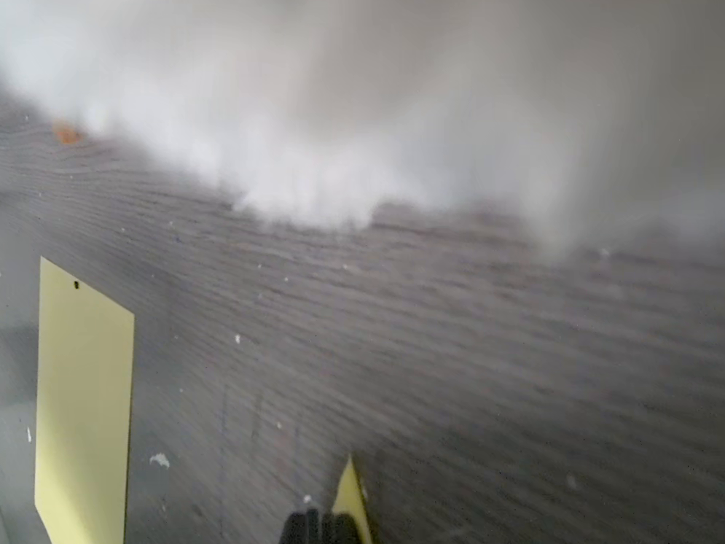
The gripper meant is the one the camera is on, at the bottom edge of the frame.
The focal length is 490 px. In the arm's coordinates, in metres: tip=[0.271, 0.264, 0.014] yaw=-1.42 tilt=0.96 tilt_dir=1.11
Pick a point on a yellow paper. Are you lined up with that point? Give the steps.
Yellow paper: at (86, 325)
Where the gripper would land if lowered vertically: (349, 531)
Error right in the picture: about -0.171 m
Error up in the picture: about 0.025 m
Picture right, in the arm's axes = (cos(yaw), sin(yaw)) = (cos(-1.42), sin(-1.42)) = (0.150, -0.989)
Picture up, in the arm's axes = (-sin(yaw), cos(yaw)) = (0.989, 0.150)
Move = error right * picture right + error up * picture up = -0.171 * (0.150, -0.989) + 0.025 * (0.989, 0.150) = (-0.001, 0.173) m
Goal = tip + move = (0.271, 0.264) + (-0.001, 0.173) = (0.270, 0.437) m
Distance to move = sqrt((-0.001)^2 + 0.173^2) = 0.173 m
Lined up (within 0.02 m)? 0.173 >= 0.02, so no
